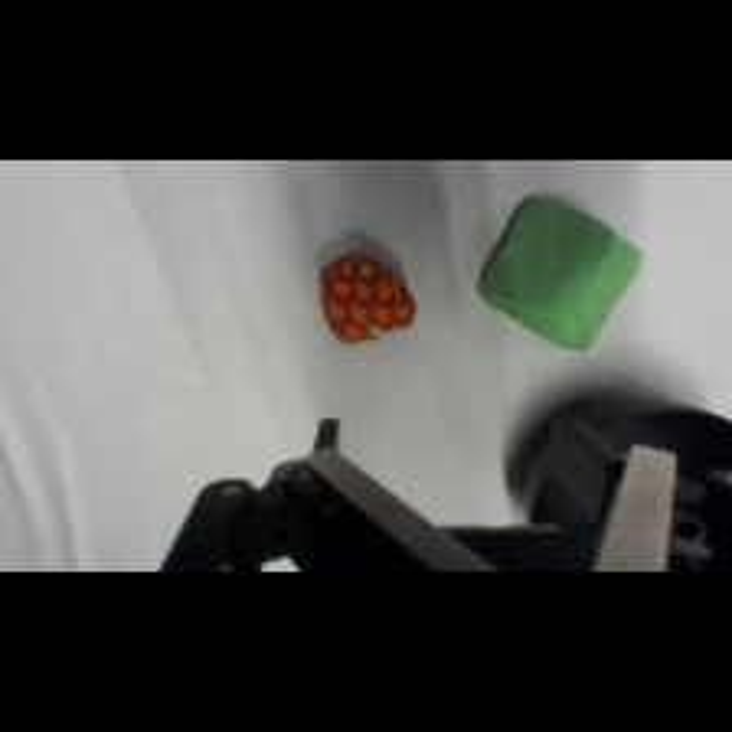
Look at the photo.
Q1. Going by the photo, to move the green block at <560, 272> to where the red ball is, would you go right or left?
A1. left

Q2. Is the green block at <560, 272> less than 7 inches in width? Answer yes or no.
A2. yes

